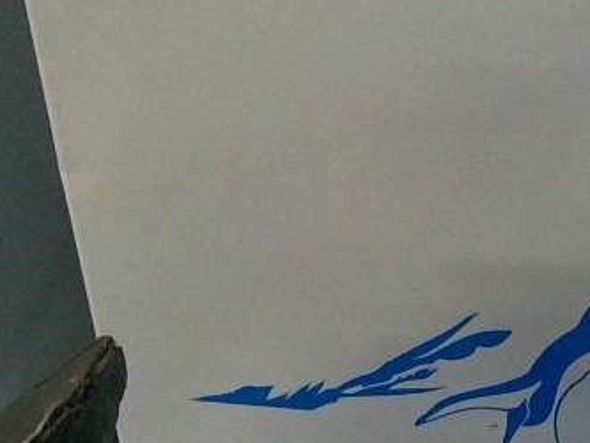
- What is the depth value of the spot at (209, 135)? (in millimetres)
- 210 millimetres.
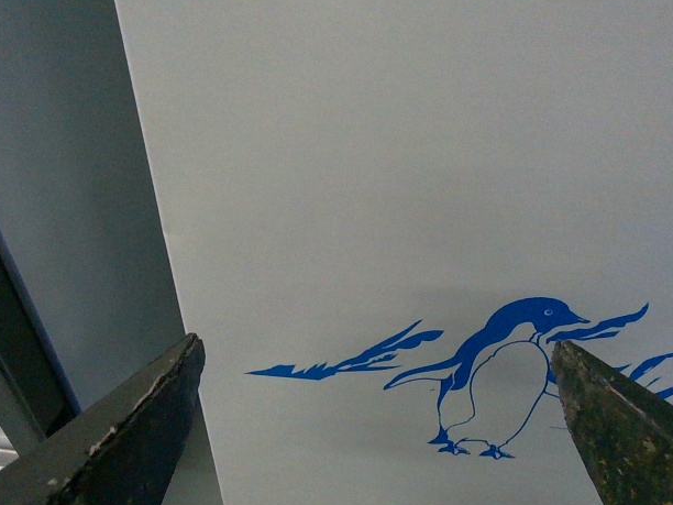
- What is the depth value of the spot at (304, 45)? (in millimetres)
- 172 millimetres.
